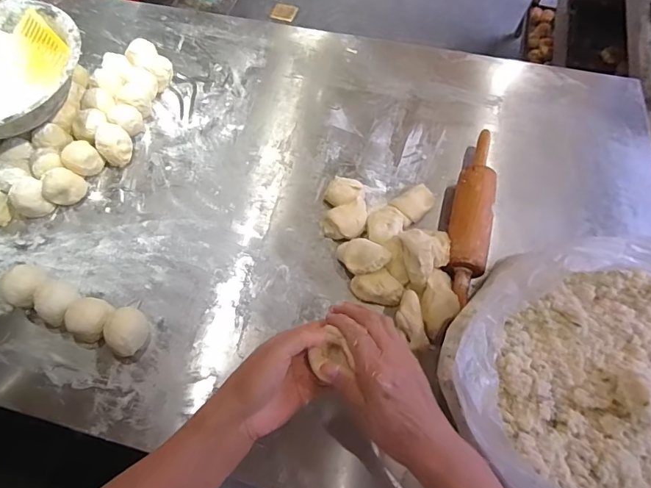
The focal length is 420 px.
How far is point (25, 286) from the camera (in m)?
0.548
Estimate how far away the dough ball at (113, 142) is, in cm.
69.3
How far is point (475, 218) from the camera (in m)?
0.592
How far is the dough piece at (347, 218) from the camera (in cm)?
62.3
